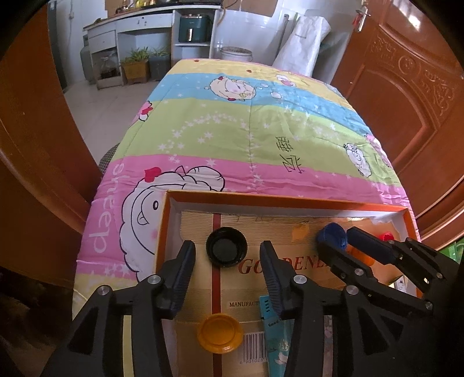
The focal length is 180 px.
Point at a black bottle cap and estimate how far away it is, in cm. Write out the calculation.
Location: (227, 246)
Edge pixels: (206, 247), (247, 247)
Size in the image = 247 - 206 = 41 px
Physical size ~ 3.1 cm
Depth = focal length * physical size / size in the image = 180 * 3.1 / 41 = 13.6 cm
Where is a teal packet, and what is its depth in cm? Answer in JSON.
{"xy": [275, 328], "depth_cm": 9.7}
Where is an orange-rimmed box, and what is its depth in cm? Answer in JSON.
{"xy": [290, 201], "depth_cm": 13.4}
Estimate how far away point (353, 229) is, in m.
0.136
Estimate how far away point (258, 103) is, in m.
0.261
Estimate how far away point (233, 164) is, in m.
0.183
